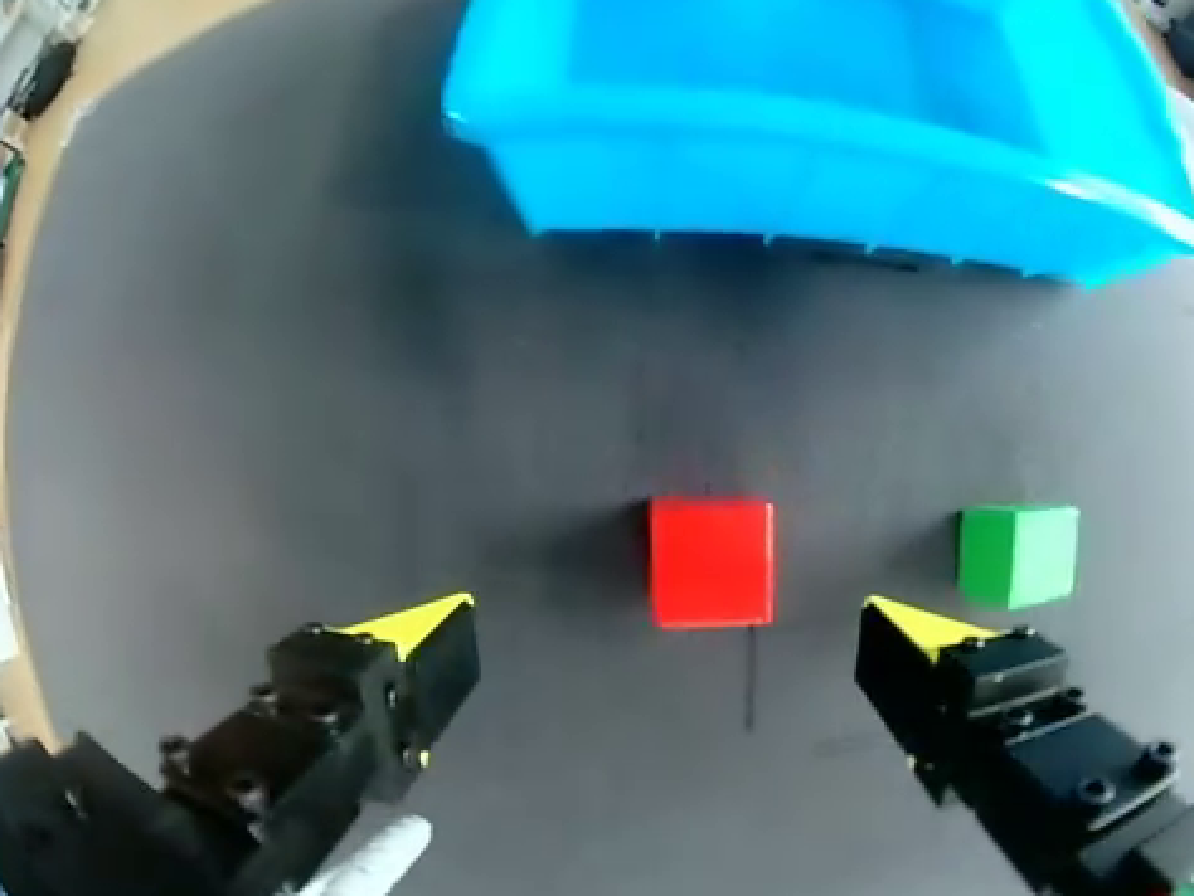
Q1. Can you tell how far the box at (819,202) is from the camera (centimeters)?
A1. Close to 12.6 cm.

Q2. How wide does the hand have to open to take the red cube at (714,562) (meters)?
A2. Roughly 0.030 m.

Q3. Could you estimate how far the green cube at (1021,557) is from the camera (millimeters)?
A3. 124 mm from the camera.

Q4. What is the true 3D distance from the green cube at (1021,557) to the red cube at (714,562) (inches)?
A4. About 3.6 in, straight-line.

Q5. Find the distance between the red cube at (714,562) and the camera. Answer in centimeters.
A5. Somewhere near 11.9 cm.

